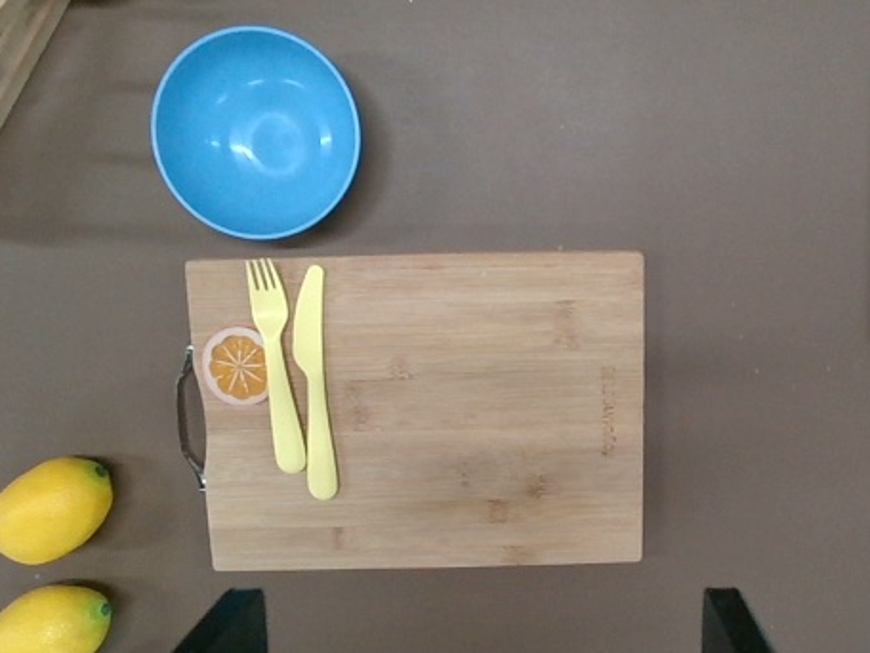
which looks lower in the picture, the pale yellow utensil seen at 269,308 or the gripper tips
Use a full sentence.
The gripper tips are lower in the picture.
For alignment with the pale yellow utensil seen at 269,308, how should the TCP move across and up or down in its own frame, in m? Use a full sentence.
The horizontal and vertical correction to target the pale yellow utensil seen at 269,308 is 0.178 m left and 0.042 m up.
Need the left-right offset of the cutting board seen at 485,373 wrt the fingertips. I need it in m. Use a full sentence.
Compared with the fingertips, the cutting board seen at 485,373 sits off to the side by 0.025 m left.
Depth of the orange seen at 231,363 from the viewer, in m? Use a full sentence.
Looking through the camera, the orange seen at 231,363 is about 0.536 m away.
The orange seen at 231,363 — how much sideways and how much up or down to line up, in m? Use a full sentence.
To aim the arm at the orange seen at 231,363, jog it 0.209 m left and 0.002 m up.
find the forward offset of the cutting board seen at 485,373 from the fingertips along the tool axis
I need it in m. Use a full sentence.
Projected onto the approach axis, the distance from the fingertips to the cutting board seen at 485,373 comes to 0.379 m.
